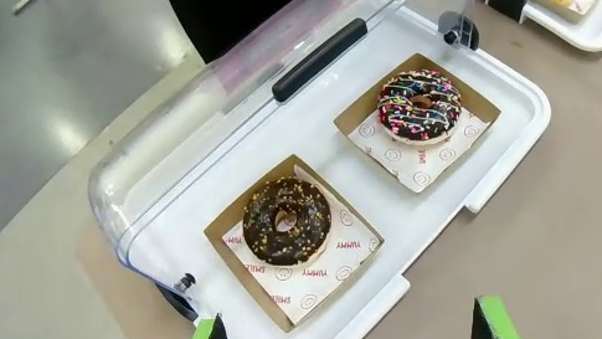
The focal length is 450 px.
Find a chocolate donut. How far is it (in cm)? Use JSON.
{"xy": [286, 198], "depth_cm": 46.1}
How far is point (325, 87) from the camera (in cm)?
54.7
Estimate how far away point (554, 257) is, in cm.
43.4
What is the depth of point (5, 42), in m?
2.142
